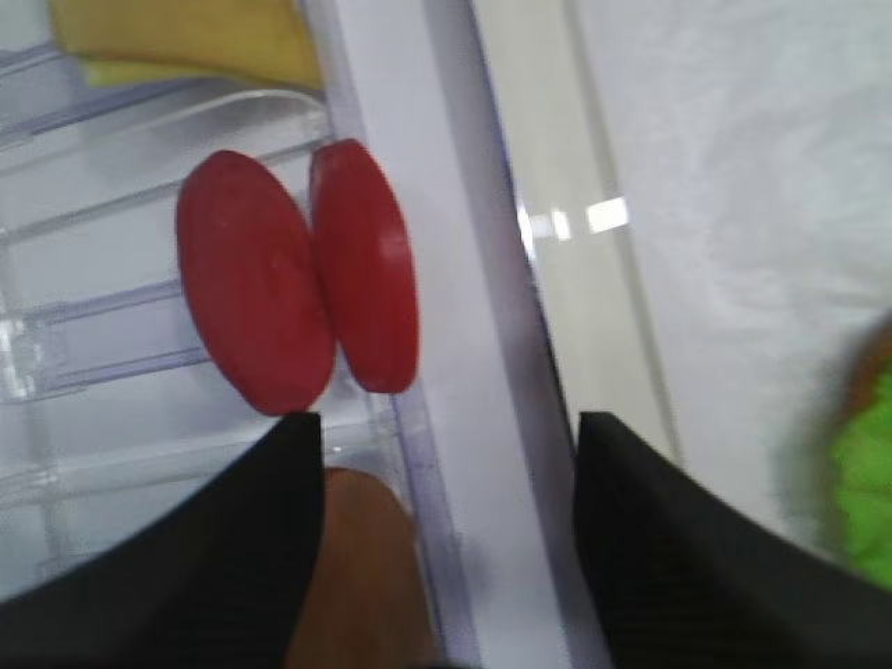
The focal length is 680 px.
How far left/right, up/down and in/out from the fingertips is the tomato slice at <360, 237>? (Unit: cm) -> 2 centimetres left, 2 centimetres up and 8 centimetres forward in the hand's frame.
